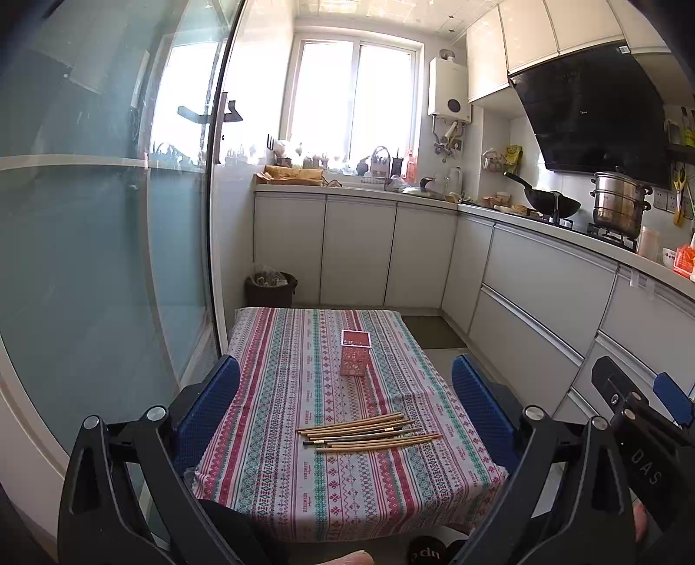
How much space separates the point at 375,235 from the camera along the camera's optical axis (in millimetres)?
1508

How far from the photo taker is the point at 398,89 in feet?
5.844

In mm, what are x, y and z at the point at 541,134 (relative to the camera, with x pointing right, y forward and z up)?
(1136, 1070, 871)

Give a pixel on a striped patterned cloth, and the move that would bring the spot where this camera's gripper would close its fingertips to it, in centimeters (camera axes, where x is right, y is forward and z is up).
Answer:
(270,391), offset (-18.3, 45.4, -22.1)

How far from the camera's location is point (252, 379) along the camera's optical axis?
0.611 metres

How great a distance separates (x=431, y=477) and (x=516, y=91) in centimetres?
181.0

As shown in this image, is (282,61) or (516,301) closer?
(516,301)

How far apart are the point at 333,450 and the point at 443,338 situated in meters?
1.215

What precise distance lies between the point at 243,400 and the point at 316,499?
0.950 ft

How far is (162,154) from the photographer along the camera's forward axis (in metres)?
0.291

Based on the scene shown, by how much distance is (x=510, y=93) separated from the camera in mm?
1085

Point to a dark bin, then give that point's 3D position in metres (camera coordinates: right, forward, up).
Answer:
[272,290], at (-0.368, 1.275, -0.031)

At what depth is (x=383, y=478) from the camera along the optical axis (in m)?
0.387

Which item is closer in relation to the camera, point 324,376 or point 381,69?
point 324,376

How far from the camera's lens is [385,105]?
1.831 m

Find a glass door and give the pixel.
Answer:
(99, 244)

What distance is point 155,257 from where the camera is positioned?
0.316m

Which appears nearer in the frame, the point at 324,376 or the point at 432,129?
the point at 324,376

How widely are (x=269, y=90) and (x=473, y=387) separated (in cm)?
175.4

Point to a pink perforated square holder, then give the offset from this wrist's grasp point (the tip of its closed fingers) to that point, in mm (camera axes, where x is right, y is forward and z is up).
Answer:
(356,353), offset (23, 522, -138)

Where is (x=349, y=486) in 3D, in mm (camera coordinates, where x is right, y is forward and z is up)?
(3, 368, -350)
